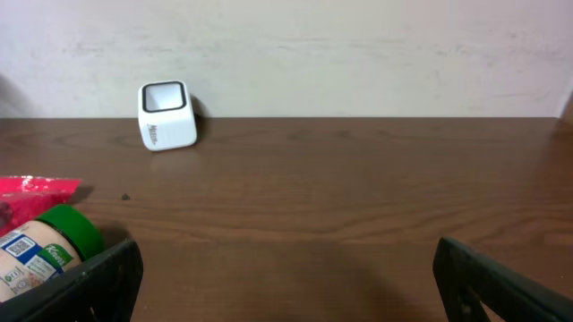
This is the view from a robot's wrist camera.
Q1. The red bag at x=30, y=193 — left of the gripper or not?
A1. yes

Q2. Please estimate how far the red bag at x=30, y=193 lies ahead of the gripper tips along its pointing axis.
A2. 21.9 cm

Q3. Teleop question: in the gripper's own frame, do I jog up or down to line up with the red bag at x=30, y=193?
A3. down

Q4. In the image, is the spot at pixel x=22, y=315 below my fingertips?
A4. yes

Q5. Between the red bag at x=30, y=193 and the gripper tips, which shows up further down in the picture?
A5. the gripper tips

